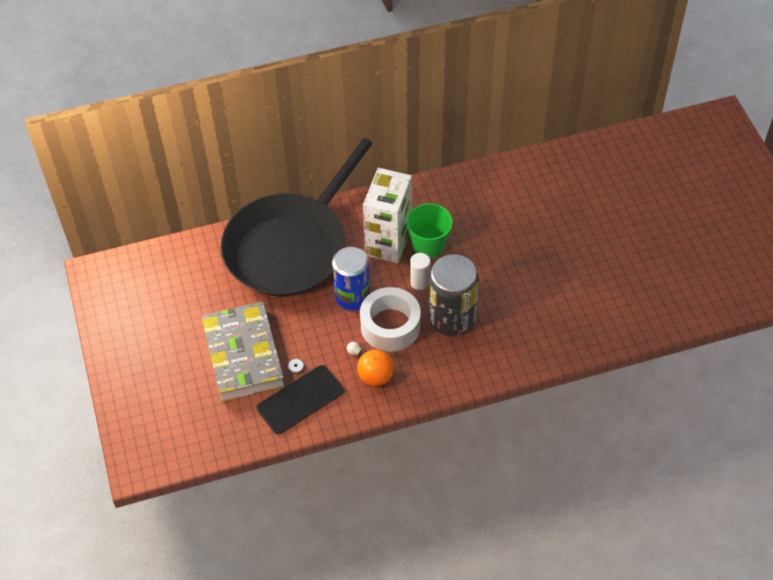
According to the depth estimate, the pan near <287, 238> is 8.5 ft from the camera.
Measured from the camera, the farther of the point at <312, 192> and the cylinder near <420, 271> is the point at <312, 192>.
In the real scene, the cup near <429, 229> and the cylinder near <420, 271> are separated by 0.5 ft, point to point.
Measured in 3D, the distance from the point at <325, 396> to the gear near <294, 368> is 0.3 ft.
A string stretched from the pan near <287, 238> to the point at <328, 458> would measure 2.1 ft.
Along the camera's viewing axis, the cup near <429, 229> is 8.5 ft out.
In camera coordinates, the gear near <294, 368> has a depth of 7.9 ft.
